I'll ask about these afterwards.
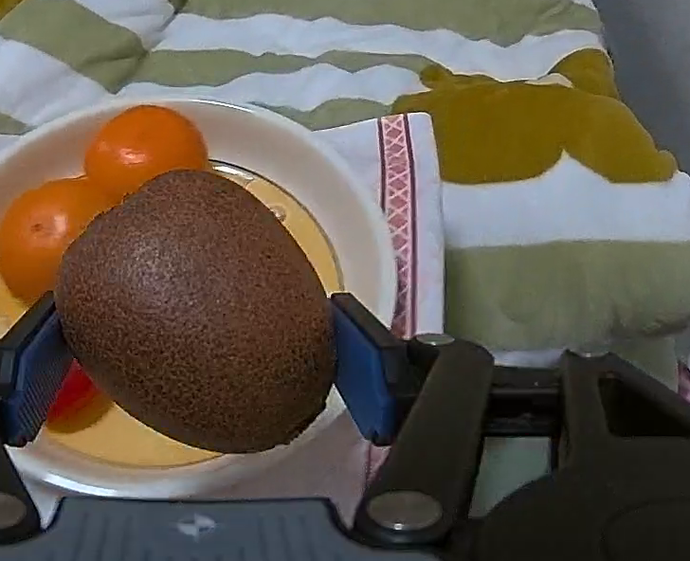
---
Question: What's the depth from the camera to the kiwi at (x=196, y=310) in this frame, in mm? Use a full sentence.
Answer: Looking through the camera, the kiwi at (x=196, y=310) is about 118 millimetres away.

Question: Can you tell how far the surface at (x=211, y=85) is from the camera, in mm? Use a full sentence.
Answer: The camera sees the surface at (x=211, y=85) at a depth of 637 millimetres.

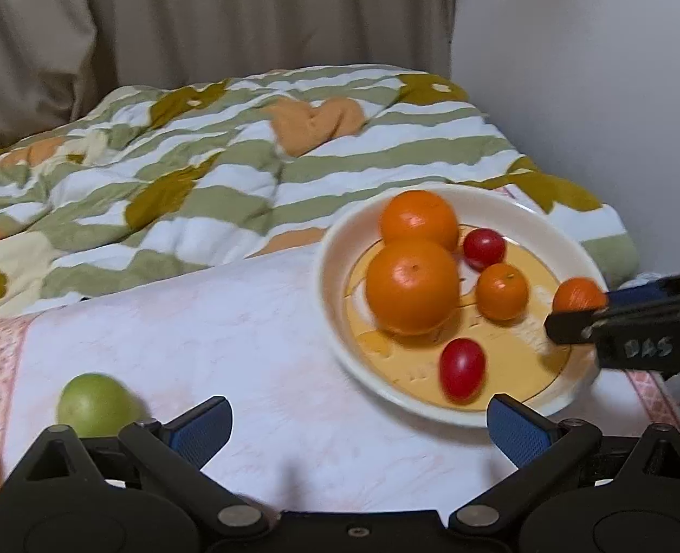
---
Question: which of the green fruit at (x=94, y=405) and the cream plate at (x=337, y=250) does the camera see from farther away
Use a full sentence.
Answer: Of the green fruit at (x=94, y=405) and the cream plate at (x=337, y=250), the one farther from the camera is the cream plate.

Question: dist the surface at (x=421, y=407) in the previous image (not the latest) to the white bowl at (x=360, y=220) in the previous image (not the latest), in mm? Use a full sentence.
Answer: distance from the surface at (x=421, y=407) in the previous image (not the latest) to the white bowl at (x=360, y=220) in the previous image (not the latest) is roughly 225 millimetres

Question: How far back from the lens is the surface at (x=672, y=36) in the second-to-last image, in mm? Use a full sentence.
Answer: The camera's distance to the surface at (x=672, y=36) in the second-to-last image comes out to 836 millimetres.

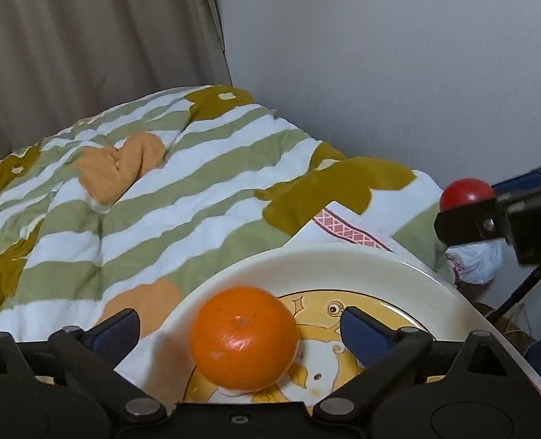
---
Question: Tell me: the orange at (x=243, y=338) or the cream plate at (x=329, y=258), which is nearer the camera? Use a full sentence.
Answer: Between the orange at (x=243, y=338) and the cream plate at (x=329, y=258), the lens is nearest to the orange.

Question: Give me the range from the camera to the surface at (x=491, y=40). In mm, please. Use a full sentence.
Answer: The surface at (x=491, y=40) is at a depth of 405 millimetres.

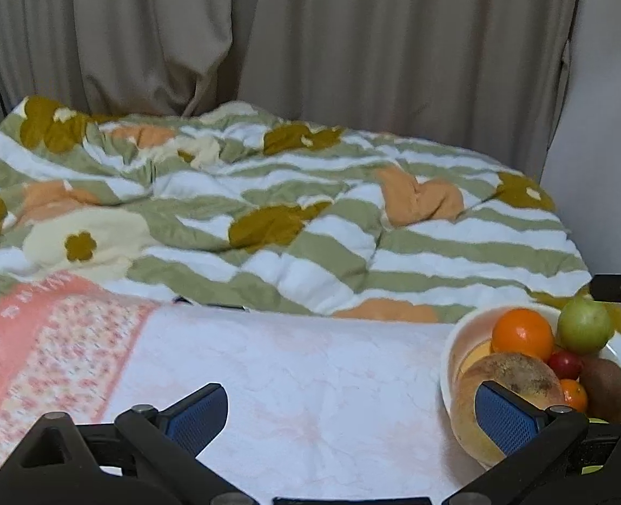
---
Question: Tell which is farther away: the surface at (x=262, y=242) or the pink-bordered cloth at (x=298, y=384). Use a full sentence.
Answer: Comparing the surface at (x=262, y=242) with the pink-bordered cloth at (x=298, y=384), the object at greater depth is the surface at (x=262, y=242).

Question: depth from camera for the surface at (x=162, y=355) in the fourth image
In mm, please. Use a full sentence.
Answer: The distance from the camera to the surface at (x=162, y=355) in the fourth image is 315 millimetres.

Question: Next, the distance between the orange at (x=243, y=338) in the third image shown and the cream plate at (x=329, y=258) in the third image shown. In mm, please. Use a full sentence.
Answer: Measured point to point, the orange at (x=243, y=338) in the third image shown and the cream plate at (x=329, y=258) in the third image shown are 82 millimetres apart.

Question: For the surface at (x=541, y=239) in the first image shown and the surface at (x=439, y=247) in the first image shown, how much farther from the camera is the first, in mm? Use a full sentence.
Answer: The distance from the camera to the surface at (x=541, y=239) in the first image shown exceeds that to the surface at (x=439, y=247) in the first image shown by 141 millimetres.

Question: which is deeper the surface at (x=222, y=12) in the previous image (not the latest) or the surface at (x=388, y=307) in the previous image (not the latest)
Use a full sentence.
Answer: For the surface at (x=222, y=12) in the previous image (not the latest) versus the surface at (x=388, y=307) in the previous image (not the latest), the deeper object is the surface at (x=222, y=12) in the previous image (not the latest).

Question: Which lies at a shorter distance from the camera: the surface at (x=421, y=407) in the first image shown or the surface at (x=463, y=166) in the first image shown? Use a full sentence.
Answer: The nearer to the camera, of the surface at (x=421, y=407) in the first image shown and the surface at (x=463, y=166) in the first image shown, is the surface at (x=421, y=407) in the first image shown.

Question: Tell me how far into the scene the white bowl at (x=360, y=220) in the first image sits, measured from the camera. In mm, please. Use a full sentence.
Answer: Measured from the camera, the white bowl at (x=360, y=220) in the first image is 308 millimetres away.

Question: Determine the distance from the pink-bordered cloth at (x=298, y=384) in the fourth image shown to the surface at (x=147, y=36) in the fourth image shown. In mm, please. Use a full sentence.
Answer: The distance separating the pink-bordered cloth at (x=298, y=384) in the fourth image shown and the surface at (x=147, y=36) in the fourth image shown is roughly 1282 millimetres.

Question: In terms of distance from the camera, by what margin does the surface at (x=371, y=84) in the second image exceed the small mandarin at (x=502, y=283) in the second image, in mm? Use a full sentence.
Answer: Behind the small mandarin at (x=502, y=283) in the second image, at a greater camera distance, sits the surface at (x=371, y=84) in the second image, by 702 millimetres.

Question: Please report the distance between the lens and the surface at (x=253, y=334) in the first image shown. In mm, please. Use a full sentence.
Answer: The surface at (x=253, y=334) in the first image shown has a depth from the camera of 121 millimetres.

